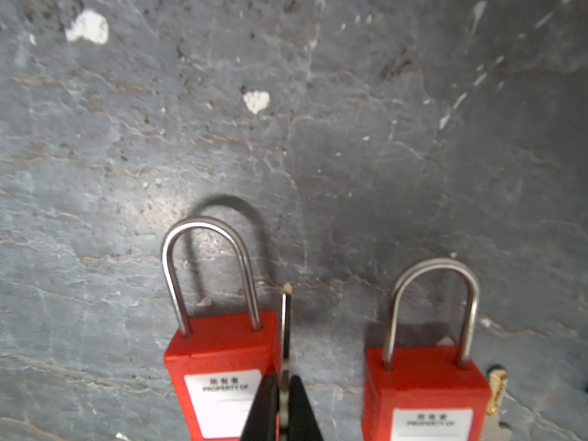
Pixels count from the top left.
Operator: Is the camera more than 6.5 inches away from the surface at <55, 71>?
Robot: No.
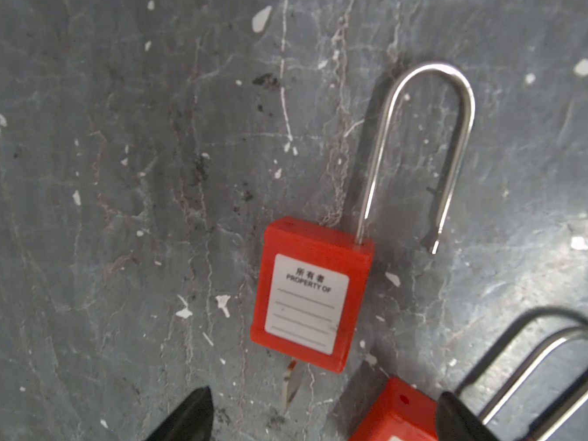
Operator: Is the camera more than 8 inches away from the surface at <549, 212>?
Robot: No.
